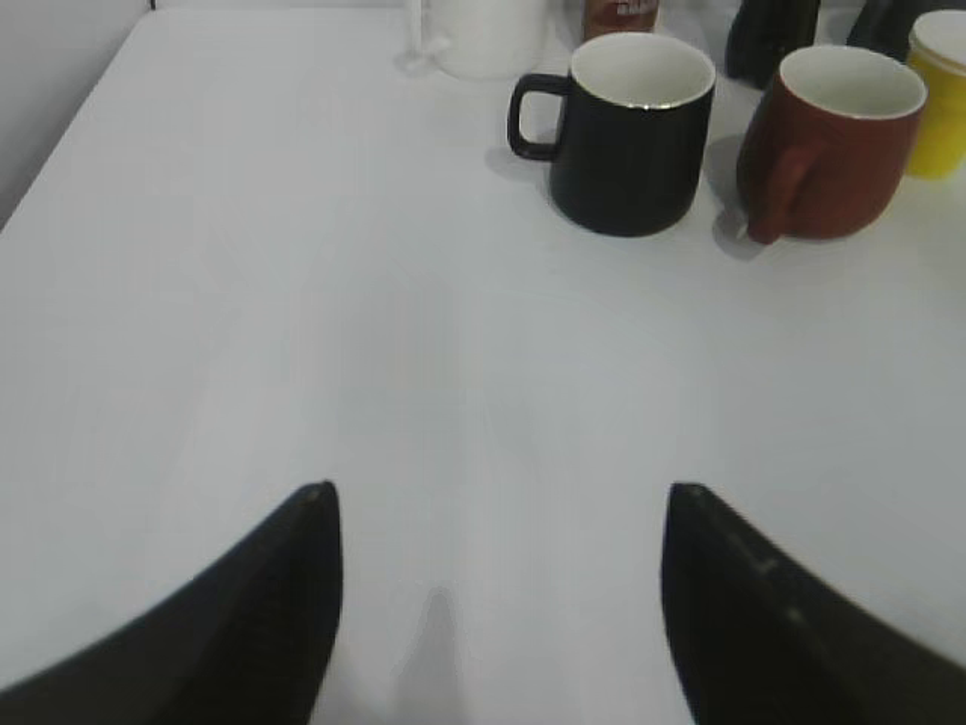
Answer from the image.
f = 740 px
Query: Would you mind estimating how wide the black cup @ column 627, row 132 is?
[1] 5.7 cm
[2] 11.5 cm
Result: 2
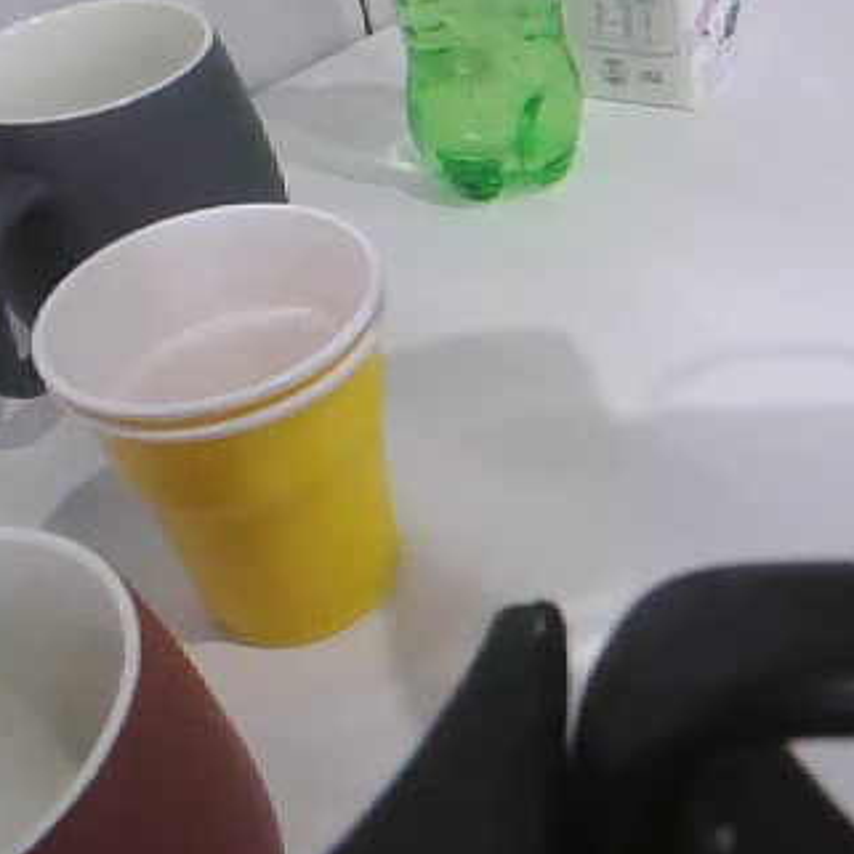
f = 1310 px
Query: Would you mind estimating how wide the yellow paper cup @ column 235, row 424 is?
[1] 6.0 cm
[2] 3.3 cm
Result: 1
